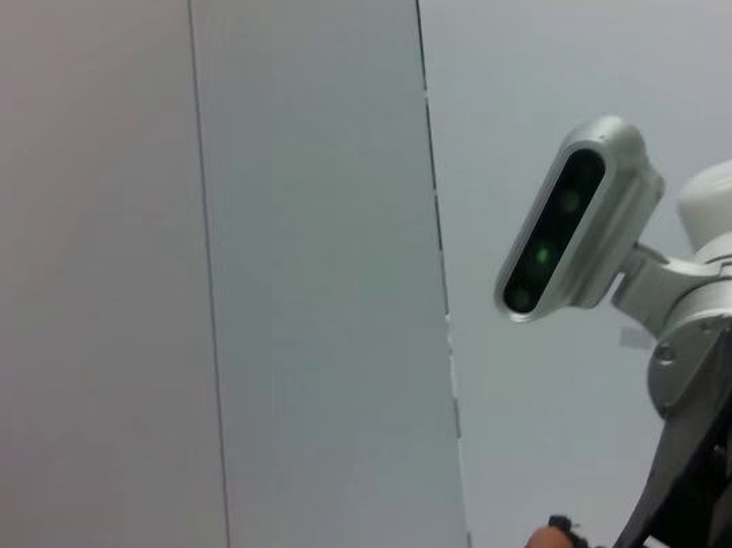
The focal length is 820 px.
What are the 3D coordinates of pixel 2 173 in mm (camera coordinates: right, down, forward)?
(-190, -52, 430)

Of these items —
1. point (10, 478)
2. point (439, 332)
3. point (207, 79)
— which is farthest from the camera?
point (439, 332)

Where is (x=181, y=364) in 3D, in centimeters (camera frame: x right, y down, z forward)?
(-11.8, 5.8, 53.0)

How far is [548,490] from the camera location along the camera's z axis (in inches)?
32.94

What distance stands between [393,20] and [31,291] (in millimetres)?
514

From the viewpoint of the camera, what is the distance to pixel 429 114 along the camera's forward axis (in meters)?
0.870

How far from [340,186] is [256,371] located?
7.86 inches

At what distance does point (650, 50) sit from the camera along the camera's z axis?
0.786 meters

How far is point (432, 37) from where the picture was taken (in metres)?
0.869

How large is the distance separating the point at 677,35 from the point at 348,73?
1.012ft

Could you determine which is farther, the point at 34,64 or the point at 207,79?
the point at 207,79

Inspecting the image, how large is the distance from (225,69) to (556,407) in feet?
1.543

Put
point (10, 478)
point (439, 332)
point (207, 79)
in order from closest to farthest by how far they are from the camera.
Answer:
point (10, 478) → point (207, 79) → point (439, 332)

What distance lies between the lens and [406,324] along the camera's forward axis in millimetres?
797

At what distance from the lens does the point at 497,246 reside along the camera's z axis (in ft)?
2.789

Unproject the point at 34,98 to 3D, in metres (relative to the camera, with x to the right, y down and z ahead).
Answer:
(-0.182, -0.097, 0.452)

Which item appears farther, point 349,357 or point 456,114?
point 456,114

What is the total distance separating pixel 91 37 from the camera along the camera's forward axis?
0.492 meters

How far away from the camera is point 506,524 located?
852 mm

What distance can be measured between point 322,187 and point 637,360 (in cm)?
35.3

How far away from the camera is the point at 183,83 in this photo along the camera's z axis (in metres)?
0.556

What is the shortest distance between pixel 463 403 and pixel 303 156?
0.342 meters

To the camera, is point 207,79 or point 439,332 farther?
point 439,332
